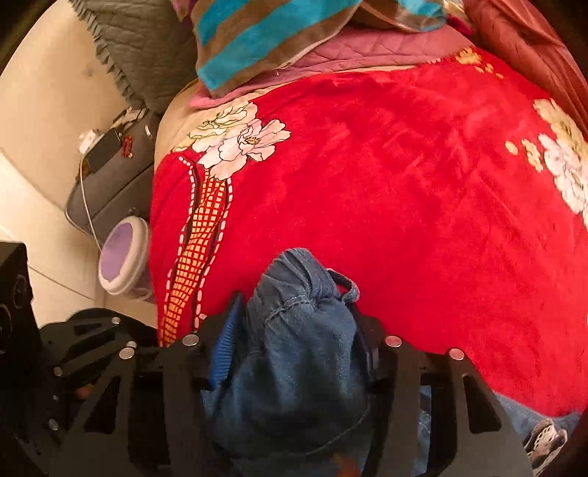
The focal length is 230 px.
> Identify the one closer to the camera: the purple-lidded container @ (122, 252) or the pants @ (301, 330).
pants
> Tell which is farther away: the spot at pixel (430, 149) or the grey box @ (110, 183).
grey box @ (110, 183)
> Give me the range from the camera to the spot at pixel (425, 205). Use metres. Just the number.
0.135
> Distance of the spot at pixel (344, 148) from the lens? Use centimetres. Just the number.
17.9
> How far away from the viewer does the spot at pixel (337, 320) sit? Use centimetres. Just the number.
8.2
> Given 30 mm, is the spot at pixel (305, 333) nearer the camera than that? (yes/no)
No
